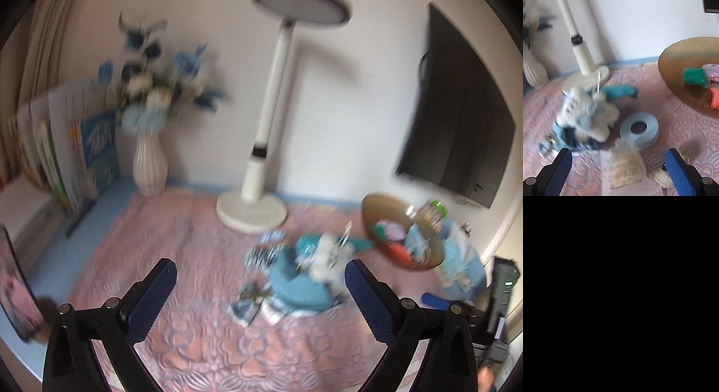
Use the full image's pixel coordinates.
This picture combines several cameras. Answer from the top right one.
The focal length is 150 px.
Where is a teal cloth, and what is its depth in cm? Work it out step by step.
Pixel: (620, 90)
Edge pixels: (604, 94), (638, 89)
Span in pixels = √((638 − 604)² + (94 − 89)²) = 34 px
Real span ≈ 5.5 cm
Depth = focal length × real span / span in pixels = 150 × 5.5 / 34 = 24.3 cm
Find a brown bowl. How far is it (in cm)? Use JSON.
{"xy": [673, 53], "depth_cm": 31.9}
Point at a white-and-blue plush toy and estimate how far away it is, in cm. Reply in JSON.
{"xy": [589, 110], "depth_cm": 22.6}
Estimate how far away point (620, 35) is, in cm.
44.3
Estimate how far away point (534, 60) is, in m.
0.52
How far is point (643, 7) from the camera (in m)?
0.36
